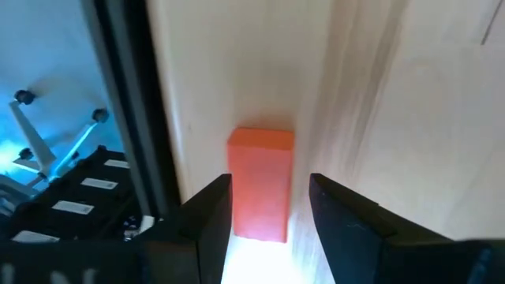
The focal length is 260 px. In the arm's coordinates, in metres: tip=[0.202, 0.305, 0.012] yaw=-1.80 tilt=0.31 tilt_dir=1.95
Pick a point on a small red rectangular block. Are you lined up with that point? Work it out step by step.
Small red rectangular block: at (260, 148)
Going straight down, the gripper lands at: (276, 184)
Error right in the picture ≈ -0.008 m
Error up in the picture ≈ 0.016 m
Picture right, in the arm's axes = (cos(yaw), sin(yaw)) = (cos(-1.80), sin(-1.80)) = (-0.227, -0.974)
Picture up, in the arm's axes = (-sin(yaw), cos(yaw)) = (0.974, -0.227)
Move = error right × picture right + error up × picture up = -0.008 × (-0.227, -0.974) + 0.016 × (0.974, -0.227) = (0.017, 0.004) m
Goal = tip + move = (0.202, 0.305) + (0.017, 0.004) = (0.219, 0.309) m
Distance to move = √(0.017² + 0.004²) = 0.017 m
Lined up (within 0.02 m)? 0.017 < 0.02, so yes
